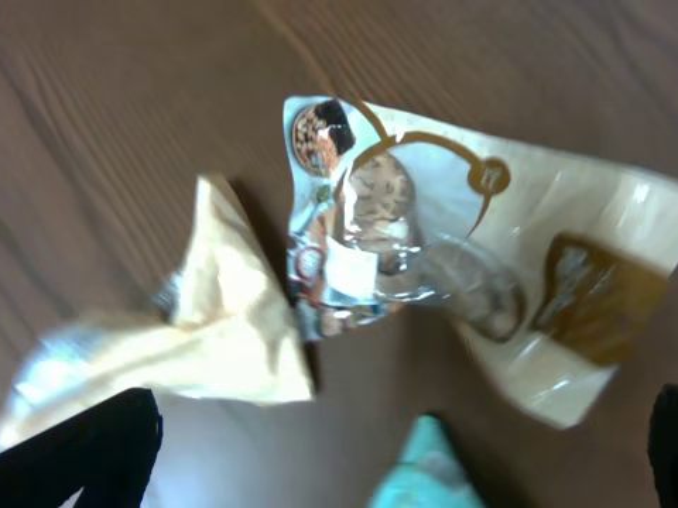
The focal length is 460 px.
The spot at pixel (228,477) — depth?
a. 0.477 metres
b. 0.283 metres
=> b
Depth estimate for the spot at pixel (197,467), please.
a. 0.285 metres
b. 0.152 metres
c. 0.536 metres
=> a
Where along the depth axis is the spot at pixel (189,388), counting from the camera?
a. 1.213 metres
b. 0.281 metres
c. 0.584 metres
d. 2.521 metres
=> b
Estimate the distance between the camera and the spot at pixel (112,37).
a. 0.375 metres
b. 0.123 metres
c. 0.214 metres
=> a
